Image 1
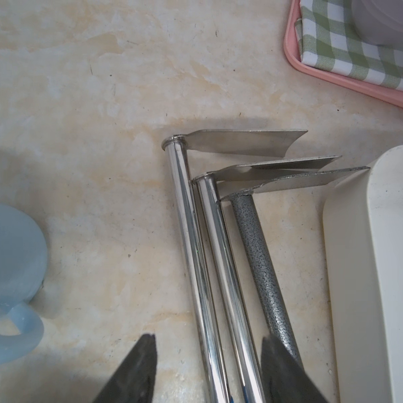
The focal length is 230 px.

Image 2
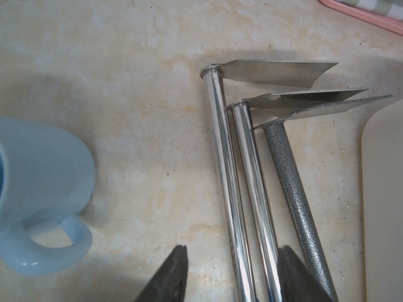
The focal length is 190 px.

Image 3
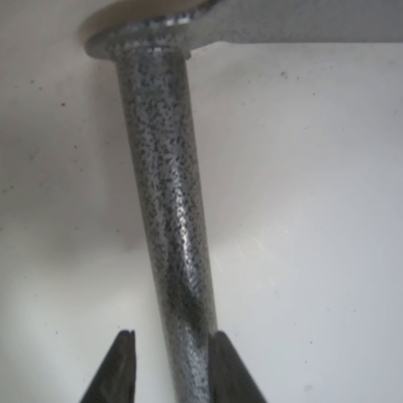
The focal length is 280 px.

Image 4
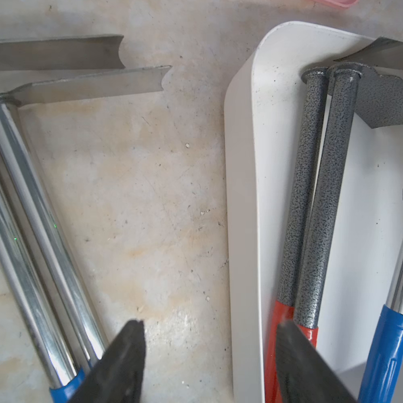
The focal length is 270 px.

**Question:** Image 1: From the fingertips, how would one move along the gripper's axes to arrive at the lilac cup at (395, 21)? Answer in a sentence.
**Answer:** Go 22.2 centimeters to the right, 15.0 centimeters up and 25.5 centimeters forward.

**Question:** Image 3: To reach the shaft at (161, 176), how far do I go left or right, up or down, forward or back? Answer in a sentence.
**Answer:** Move the gripper 0.0 centimeters to the right, 4.7 centimeters up and 1.8 centimeters forward.

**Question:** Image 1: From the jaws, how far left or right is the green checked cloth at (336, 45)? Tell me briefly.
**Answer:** Approximately 17.3 centimeters to the right.

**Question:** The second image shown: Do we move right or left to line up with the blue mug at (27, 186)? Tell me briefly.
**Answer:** Hmm, left.

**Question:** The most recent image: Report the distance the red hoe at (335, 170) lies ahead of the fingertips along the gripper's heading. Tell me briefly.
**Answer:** 16.1 centimeters in the pointing direction.

